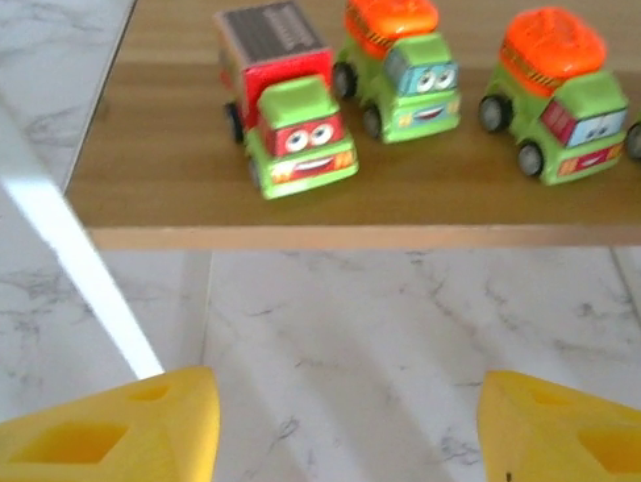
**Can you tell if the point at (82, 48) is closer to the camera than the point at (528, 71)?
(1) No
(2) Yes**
(1) No

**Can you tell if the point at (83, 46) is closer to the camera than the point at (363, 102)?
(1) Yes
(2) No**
(2) No

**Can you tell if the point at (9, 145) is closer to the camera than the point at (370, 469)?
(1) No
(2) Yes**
(2) Yes

